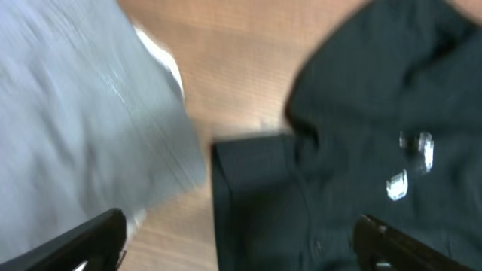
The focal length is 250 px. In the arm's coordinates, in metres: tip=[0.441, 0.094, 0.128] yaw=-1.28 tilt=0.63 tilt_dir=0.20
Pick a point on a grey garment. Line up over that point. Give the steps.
Grey garment: pixel (101, 153)
Where the gripper would land: (230, 196)
Gap right in the picture ~ -0.084 m
Gap up in the picture ~ 0.031 m
Picture right, in the arm's axes = (cos(yaw), sin(yaw)) = (cos(-1.28), sin(-1.28)) = (0.287, -0.958)
Picture up, in the arm's axes = (-sin(yaw), cos(yaw)) = (0.958, 0.287)
Move = gap right * picture right + gap up * picture up = -0.084 * (0.287, -0.958) + 0.031 * (0.958, 0.287) = (0.006, 0.089) m
New position = tip + move = (0.441, 0.094) + (0.006, 0.089) = (0.447, 0.183) m
Distance to move = sqrt(0.006**2 + 0.089**2) = 0.089 m
Already lined up (within 0.02 m)? 0.089 >= 0.02, so no
